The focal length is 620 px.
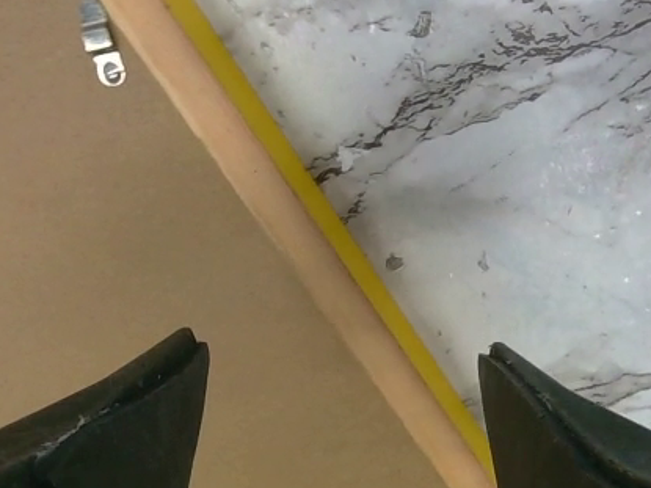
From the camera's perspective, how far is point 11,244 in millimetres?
220

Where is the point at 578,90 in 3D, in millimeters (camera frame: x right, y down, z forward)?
(72, -44, 172)

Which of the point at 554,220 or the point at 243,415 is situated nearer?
the point at 554,220

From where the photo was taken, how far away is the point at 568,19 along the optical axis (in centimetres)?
16.6

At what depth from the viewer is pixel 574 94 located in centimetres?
17.2

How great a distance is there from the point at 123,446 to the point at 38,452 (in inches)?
0.88

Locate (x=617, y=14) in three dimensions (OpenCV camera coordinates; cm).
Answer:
(7.9, -6.2, 16.3)

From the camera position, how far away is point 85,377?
0.23 m

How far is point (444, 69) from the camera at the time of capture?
0.18 m

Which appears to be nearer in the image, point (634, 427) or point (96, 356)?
point (634, 427)

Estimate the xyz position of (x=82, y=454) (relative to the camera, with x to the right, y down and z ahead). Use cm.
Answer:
(-3.5, 3.0, 8.9)

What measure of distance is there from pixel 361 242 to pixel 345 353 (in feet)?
0.13

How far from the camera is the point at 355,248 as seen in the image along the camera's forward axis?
0.20 m

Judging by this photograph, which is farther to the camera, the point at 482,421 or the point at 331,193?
the point at 482,421

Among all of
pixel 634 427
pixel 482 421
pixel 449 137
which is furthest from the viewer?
pixel 482 421

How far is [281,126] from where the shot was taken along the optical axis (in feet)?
0.63

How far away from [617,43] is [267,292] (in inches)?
5.08

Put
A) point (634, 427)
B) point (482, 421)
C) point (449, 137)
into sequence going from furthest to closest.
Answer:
point (482, 421), point (449, 137), point (634, 427)

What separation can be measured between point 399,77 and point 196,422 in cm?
11.0

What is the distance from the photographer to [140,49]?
0.18 m

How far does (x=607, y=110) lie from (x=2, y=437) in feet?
0.54

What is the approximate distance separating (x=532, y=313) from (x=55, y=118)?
0.543ft

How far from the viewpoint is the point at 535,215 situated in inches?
7.36
